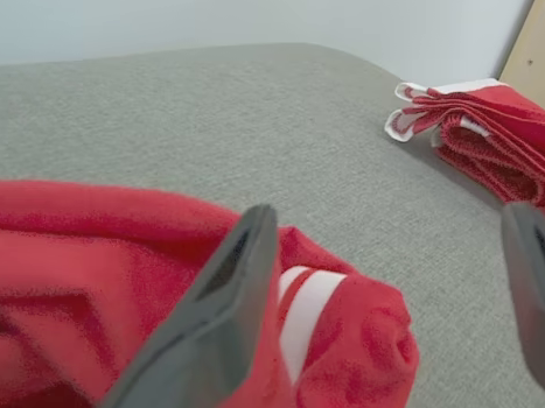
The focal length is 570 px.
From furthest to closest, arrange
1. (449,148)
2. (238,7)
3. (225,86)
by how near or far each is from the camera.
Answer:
1. (238,7)
2. (225,86)
3. (449,148)

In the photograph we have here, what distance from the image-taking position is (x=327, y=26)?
75.9 centimetres

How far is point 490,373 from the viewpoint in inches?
9.07

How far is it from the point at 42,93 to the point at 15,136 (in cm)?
6.3

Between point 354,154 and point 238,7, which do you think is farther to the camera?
point 238,7

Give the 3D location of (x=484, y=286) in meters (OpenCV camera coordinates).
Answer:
(0.107, 0.043, 0.282)

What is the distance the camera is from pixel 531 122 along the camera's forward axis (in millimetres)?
309

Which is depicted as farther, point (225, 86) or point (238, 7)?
point (238, 7)

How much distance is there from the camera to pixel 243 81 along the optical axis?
455 millimetres

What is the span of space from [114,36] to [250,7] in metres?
0.165

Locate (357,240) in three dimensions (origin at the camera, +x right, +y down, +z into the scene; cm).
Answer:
(4.2, 1.8, 28.5)

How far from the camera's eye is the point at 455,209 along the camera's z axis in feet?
1.140

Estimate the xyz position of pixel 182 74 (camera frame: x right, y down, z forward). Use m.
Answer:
(-0.067, -0.098, 0.440)

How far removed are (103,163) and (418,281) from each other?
161 mm

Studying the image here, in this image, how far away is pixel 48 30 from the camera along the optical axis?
513mm

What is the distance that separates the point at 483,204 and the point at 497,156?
57 mm

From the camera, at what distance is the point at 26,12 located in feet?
1.610

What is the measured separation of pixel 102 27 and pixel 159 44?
6.6 centimetres

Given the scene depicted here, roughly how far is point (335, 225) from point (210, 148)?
0.291 ft

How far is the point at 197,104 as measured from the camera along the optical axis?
1.272ft

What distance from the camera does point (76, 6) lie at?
516mm

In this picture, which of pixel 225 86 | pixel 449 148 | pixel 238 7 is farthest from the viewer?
pixel 238 7
